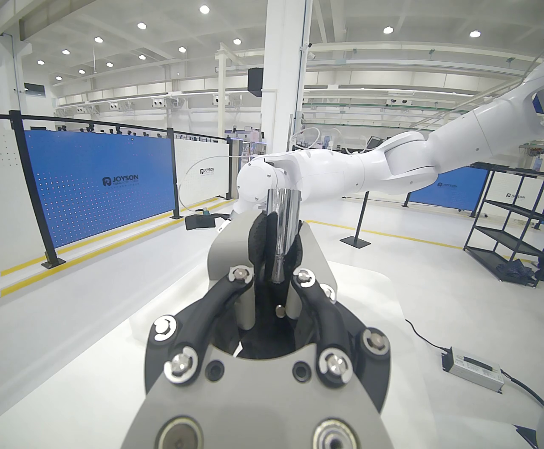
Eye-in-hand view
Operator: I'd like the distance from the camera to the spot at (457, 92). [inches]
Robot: 183.7 in
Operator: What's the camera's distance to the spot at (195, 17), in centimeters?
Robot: 448.1 cm
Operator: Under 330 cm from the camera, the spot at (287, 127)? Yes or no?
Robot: no
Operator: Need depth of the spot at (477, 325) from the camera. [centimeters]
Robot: 129.8 cm
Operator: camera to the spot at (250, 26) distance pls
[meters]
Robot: 4.711 m
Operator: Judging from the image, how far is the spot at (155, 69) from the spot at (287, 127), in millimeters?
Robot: 4279 mm
